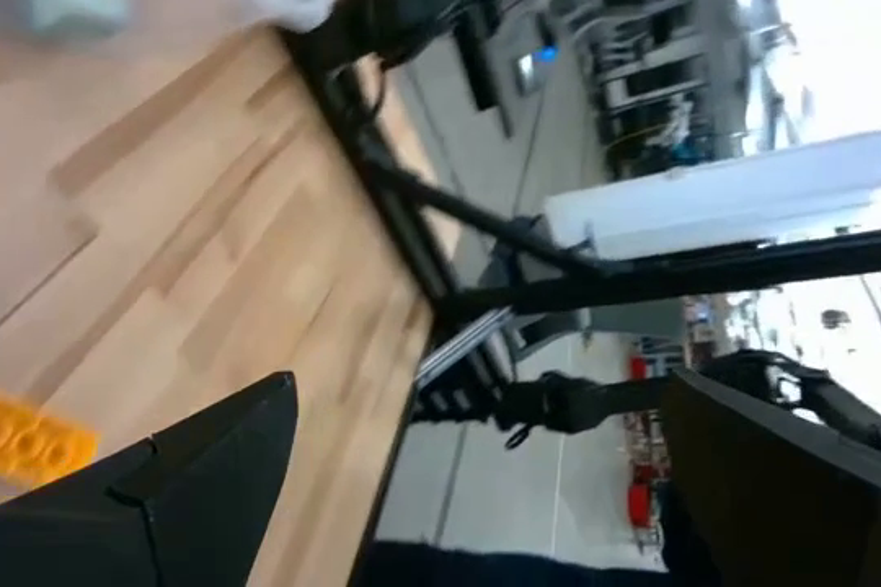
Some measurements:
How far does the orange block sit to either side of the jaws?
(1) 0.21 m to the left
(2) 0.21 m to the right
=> (1)
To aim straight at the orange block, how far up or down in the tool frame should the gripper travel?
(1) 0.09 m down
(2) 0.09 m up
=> (1)
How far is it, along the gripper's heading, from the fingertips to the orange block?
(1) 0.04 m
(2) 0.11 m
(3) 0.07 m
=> (2)
